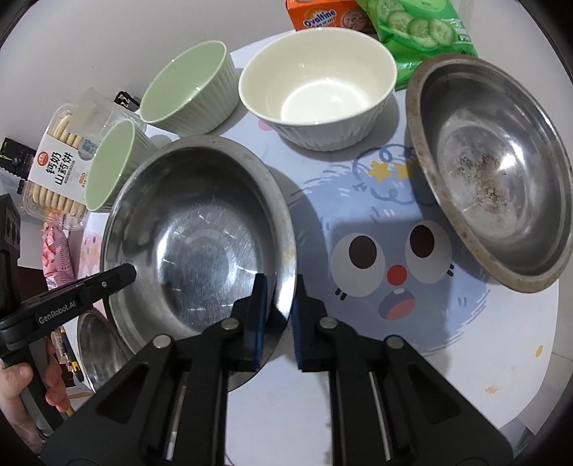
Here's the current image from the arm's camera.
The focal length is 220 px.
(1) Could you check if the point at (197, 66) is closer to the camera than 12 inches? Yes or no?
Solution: Yes.
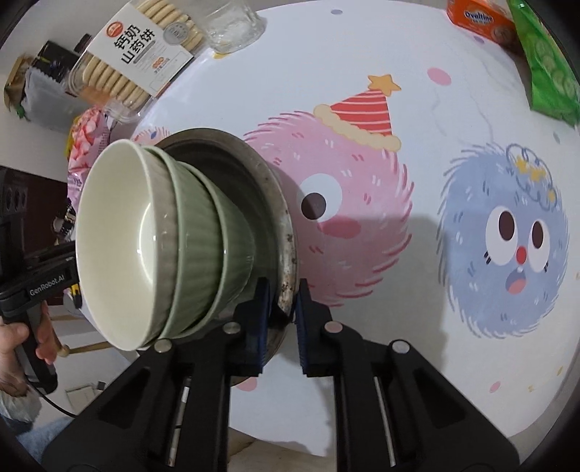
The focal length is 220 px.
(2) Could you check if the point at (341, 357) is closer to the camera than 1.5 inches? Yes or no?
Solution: No.
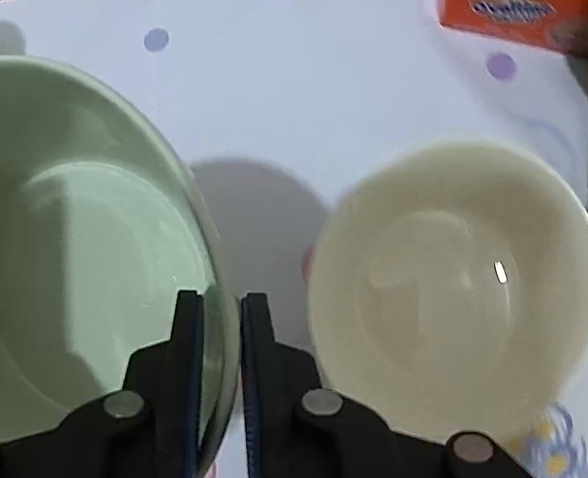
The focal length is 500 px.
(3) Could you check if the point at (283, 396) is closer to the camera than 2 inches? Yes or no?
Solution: No.
